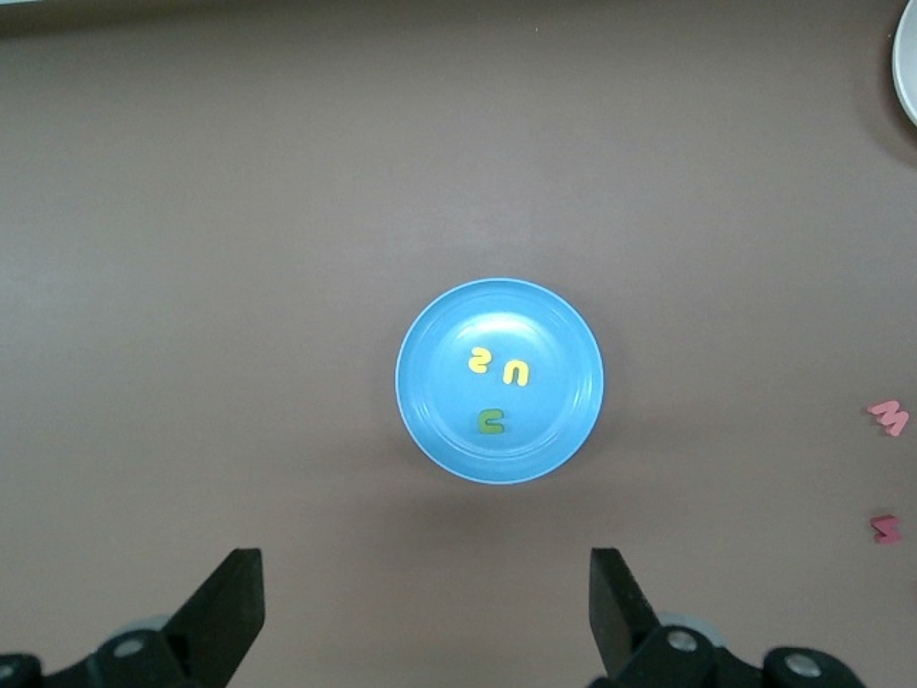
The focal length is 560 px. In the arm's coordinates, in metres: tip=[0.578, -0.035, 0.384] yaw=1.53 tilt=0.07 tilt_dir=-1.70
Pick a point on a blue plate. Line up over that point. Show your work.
Blue plate: pixel (443, 387)
Where the gripper would land: (480, 381)
Error right in the picture ≈ -0.037 m
Error up in the picture ≈ -0.006 m
Picture right, in the arm's axes = (cos(yaw), sin(yaw)) = (cos(1.53), sin(1.53)) = (0.041, 0.999)
Picture up, in the arm's axes = (-sin(yaw), cos(yaw)) = (-0.999, 0.041)
Move = error right * picture right + error up * picture up = -0.037 * (0.041, 0.999) + (-0.006) * (-0.999, 0.041) = (0.004, -0.037) m
Target = tip + move = (0.578, -0.035) + (0.004, -0.037) = (0.582, -0.072) m
Distance to move = sqrt(0.004^2 + (-0.037)^2) = 0.037 m
Already lined up (within 0.02 m)? 0.037 >= 0.02, so no
